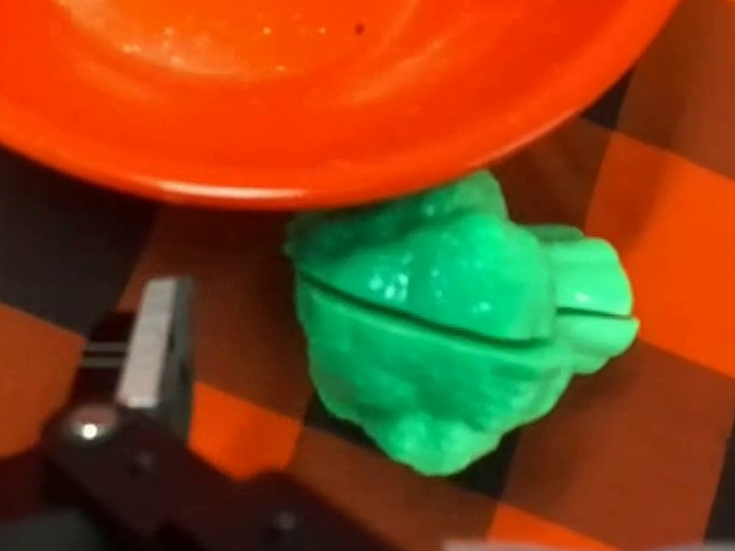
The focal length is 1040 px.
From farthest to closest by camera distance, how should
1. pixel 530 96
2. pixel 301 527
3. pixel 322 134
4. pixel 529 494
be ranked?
pixel 529 494, pixel 322 134, pixel 530 96, pixel 301 527

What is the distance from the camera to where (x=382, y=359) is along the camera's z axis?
164 mm

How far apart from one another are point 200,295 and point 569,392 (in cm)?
7.5

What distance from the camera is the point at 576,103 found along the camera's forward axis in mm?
162

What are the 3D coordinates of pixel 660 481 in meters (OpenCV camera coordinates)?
(0.056, 0.040, 0.212)

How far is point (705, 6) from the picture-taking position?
0.772ft

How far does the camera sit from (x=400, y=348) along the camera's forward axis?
16.3 centimetres

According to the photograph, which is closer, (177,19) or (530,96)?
(530,96)

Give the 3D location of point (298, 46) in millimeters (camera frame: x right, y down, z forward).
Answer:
(-14, -47, 211)

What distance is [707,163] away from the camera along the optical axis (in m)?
0.228

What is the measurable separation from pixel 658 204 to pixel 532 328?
0.076 metres

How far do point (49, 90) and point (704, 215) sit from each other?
136mm

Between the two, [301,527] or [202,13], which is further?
[202,13]

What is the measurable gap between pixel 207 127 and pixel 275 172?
1.63 inches

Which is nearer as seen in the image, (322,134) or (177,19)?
(322,134)

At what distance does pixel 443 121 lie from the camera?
0.171m

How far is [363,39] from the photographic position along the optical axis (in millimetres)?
214

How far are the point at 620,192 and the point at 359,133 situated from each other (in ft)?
0.227

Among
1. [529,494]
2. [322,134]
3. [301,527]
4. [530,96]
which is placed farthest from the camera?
[529,494]

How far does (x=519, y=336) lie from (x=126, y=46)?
0.327 feet

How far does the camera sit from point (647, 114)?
0.746 feet

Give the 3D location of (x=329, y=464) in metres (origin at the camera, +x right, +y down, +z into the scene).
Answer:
(-0.007, 0.036, 0.200)

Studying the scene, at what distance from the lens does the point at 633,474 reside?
211 millimetres
